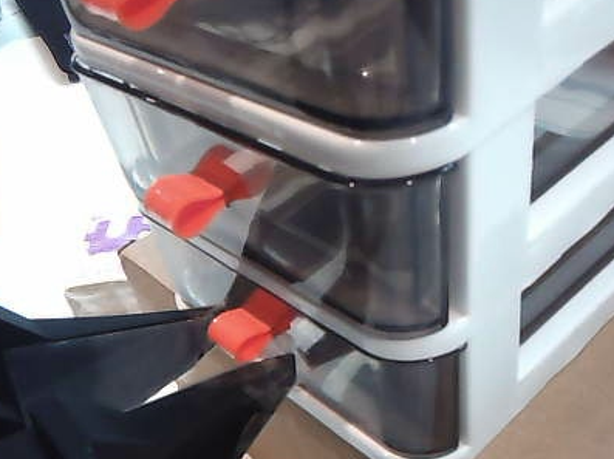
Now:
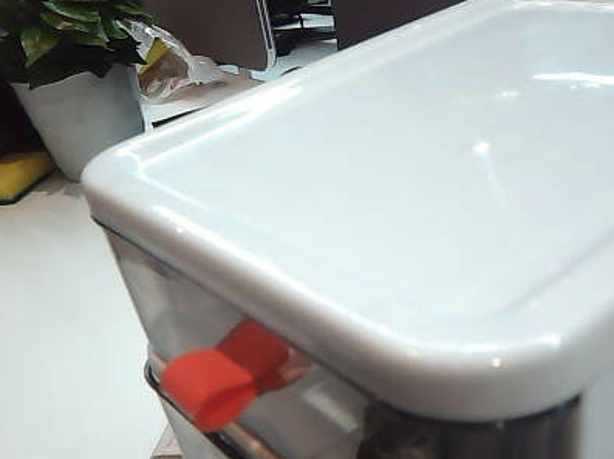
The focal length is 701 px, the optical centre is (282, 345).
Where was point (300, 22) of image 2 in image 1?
out of view
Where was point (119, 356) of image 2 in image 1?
[9, 212]
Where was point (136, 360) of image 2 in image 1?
[29, 214]
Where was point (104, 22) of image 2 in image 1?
out of view
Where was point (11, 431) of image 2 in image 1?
out of view
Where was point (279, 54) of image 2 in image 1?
out of view
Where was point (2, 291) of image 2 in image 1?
out of view
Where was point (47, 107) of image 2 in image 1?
out of view
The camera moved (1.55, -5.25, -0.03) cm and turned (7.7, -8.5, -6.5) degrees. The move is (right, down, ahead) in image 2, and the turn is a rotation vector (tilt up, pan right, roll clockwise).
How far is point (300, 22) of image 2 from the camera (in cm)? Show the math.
Same point in image 1: out of view, so can't triangulate
Depth by eye ≈ 125.3 cm
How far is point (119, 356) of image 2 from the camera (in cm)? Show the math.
Same point in image 1: (9, 212)
Lens distortion: small
Without the rotation = (9, 212) rotated by (-7.7, 8.5, 6.5) degrees = (137, 289)
Shift in y = 289 − 356 = -67 px
Pixels from centre = 289 − 345 = -56 px
Depth = (focal length × move down − pixels from centre × move ahead) ÷ shift = (701 × (-5.25) − (-56) × (-0.03)) ÷ (-67) = (-3680.25 − 1.68) ÷ (-67) = -3681.93 ÷ (-67) = 55.0 cm
